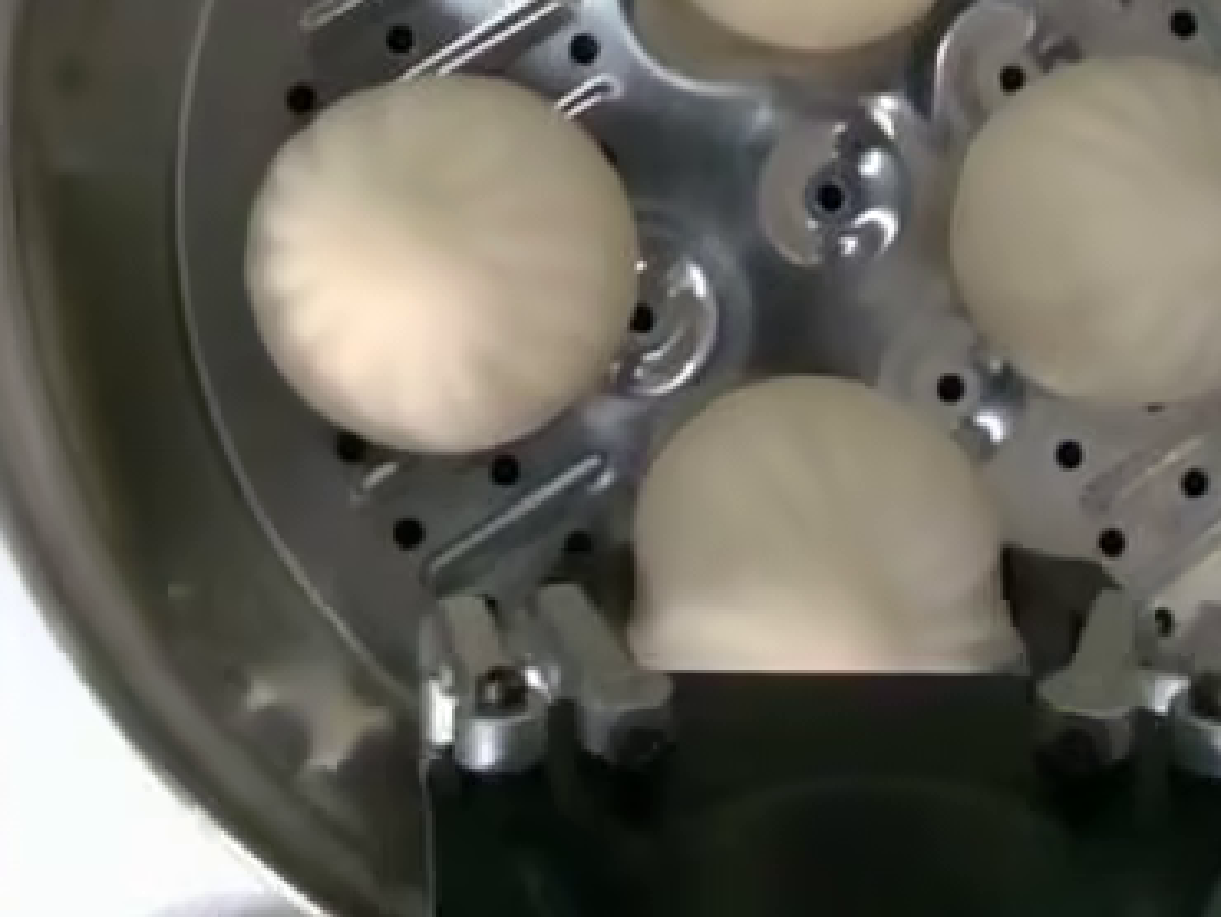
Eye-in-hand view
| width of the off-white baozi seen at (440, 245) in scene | 7 centimetres |
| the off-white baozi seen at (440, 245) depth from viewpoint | 19 centimetres |
